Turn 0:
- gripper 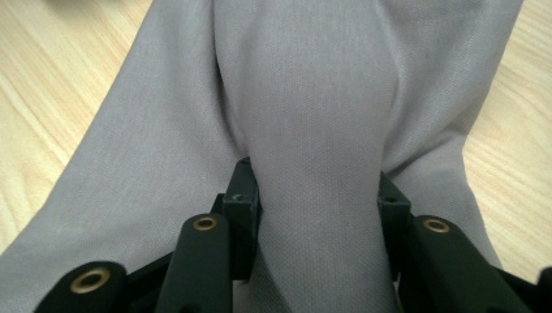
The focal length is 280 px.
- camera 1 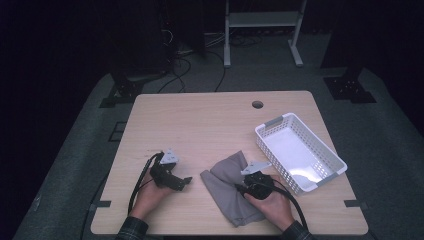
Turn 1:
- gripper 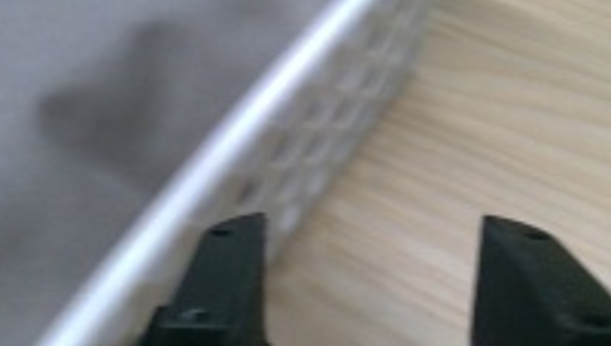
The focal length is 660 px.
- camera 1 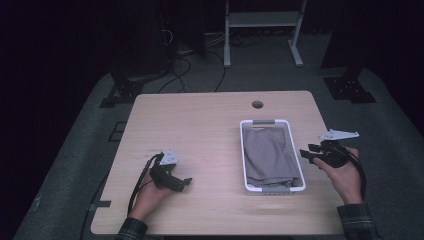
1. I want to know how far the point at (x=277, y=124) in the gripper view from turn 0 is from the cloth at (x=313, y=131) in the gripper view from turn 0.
10 mm
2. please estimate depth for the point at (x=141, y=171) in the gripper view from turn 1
207 mm
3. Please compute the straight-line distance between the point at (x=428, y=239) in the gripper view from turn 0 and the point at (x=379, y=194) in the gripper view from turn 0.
18 mm
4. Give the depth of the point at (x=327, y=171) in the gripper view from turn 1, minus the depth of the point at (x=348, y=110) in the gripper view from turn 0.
115 mm
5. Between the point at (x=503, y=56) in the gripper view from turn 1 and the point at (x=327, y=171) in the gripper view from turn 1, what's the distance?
86 mm
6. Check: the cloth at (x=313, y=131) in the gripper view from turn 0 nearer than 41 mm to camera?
no
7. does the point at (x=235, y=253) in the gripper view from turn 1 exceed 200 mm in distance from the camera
no
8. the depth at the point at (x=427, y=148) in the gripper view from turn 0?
100 mm
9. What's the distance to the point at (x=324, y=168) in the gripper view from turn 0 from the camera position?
76 mm
